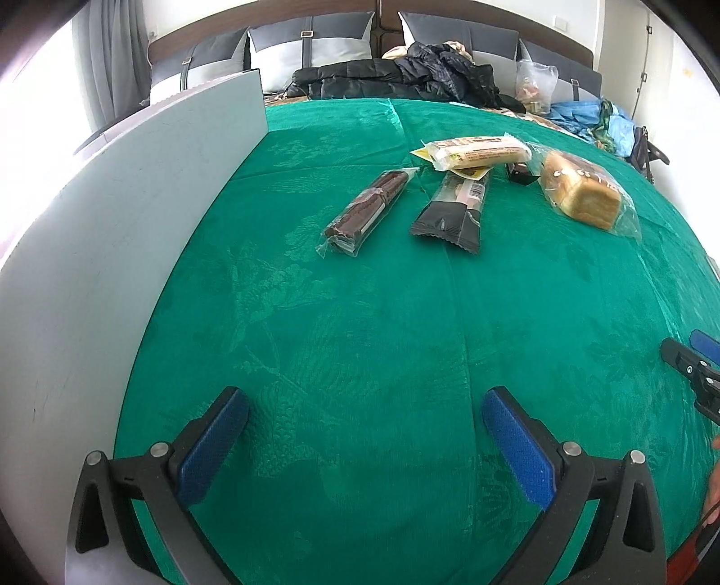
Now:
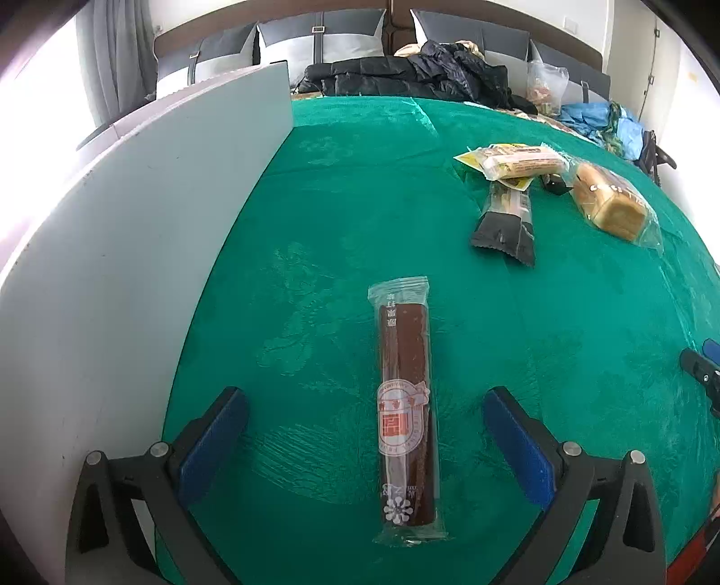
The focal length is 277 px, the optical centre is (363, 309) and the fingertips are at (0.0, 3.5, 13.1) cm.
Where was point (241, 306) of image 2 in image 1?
[194, 298]
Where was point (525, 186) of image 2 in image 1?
[481, 175]
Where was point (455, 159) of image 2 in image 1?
[412, 153]
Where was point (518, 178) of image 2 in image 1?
[474, 168]
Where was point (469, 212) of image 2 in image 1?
[418, 204]
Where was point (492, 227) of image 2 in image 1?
[435, 215]
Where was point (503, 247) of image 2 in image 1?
[443, 234]
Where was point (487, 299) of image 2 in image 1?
[420, 286]
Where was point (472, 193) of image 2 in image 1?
[425, 186]
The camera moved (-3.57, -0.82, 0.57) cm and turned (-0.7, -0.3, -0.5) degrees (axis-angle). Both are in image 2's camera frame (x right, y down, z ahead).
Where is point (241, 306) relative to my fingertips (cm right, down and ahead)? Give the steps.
Match in image 1: (194, 298)
Lens distortion: too large to triangulate
Depth by eye: about 14.0 cm
Right of the camera: about -6.6 cm
Down from the camera: about -0.1 cm
From the fingertips = (right, down, depth) - fingertips = (-6.6, -0.1, 14.0) - (0.0, 3.5, 13.1) = (-6.6, -3.6, 0.9) cm
Between the fingers? no
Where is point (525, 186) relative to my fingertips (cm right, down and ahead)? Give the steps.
Match in image 1: (481, 175)
Lens distortion: too large to triangulate
Depth by eye: about 18.6 cm
Right of the camera: about 13.5 cm
Down from the camera: about -10.2 cm
From the fingertips = (right, down, depth) - fingertips = (13.5, -10.2, 18.6) - (0.0, 3.5, 13.1) = (13.5, -13.7, 5.5) cm
Between the fingers? no
